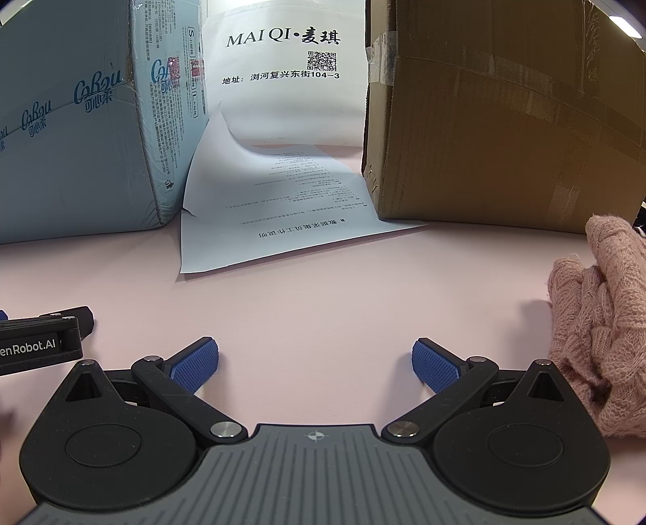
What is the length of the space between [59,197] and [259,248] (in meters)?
0.25

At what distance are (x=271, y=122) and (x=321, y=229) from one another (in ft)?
0.88

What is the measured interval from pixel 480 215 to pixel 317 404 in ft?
0.78

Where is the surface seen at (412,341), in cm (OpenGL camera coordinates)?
(6.0, -4.3, -17.3)

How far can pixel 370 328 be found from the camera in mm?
181

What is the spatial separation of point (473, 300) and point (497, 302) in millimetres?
22

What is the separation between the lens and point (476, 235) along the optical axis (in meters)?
0.27

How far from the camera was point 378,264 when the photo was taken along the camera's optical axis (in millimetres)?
229

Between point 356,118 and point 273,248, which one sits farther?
point 356,118

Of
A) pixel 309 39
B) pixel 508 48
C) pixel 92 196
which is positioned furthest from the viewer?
pixel 309 39

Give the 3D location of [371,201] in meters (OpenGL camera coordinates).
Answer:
(0.060, 0.071, -0.304)

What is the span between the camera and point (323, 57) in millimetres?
395

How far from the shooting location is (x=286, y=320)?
0.19 meters

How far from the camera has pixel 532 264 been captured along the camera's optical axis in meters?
0.23

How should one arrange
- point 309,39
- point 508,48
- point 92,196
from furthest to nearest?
point 309,39, point 92,196, point 508,48

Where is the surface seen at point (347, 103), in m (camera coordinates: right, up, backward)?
(0.052, 0.259, -0.416)

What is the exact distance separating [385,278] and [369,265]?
18 millimetres

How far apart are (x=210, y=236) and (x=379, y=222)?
155 mm

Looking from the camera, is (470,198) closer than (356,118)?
Yes

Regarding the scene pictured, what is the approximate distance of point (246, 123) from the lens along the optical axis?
427 millimetres

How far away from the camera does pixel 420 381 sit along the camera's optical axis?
151 millimetres

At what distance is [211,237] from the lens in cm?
25.8

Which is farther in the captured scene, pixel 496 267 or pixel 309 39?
pixel 309 39
